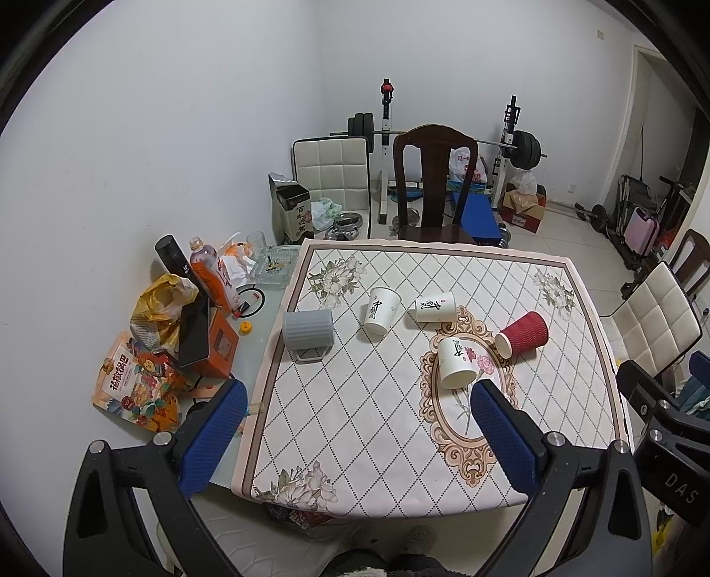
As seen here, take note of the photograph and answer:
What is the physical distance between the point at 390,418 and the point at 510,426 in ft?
1.481

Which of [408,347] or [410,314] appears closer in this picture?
[408,347]

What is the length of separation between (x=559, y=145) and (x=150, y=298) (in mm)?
3132

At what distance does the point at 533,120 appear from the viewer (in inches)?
65.47

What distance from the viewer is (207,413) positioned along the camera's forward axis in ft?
0.278

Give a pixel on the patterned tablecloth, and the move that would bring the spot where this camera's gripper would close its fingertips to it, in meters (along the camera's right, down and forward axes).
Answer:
(376,421), offset (0.039, 0.197, 0.361)

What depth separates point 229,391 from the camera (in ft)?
0.328

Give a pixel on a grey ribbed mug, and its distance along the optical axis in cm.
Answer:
[308,333], 54.7 cm

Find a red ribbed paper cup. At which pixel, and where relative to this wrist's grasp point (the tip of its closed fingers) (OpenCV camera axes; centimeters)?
(522, 333), offset (35.9, 3.4, 38.0)

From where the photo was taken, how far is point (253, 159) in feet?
3.059

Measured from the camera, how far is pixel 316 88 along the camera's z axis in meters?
1.557

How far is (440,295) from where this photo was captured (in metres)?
0.597

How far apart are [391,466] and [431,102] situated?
94.84 inches

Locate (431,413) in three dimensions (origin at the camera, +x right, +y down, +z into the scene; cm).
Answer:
(14.7, 22.1, 49.2)

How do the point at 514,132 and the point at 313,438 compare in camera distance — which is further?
the point at 514,132

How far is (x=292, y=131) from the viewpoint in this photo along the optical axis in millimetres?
1292

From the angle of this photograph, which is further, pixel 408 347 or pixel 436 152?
pixel 436 152

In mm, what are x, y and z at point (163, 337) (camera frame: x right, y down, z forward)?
(-435, 81, 497)

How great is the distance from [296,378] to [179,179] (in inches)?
23.47

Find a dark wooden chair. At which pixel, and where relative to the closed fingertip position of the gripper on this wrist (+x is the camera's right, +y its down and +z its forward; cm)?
(432, 186), offset (37.9, -61.4, 112.2)

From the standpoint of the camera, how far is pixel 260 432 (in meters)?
0.481
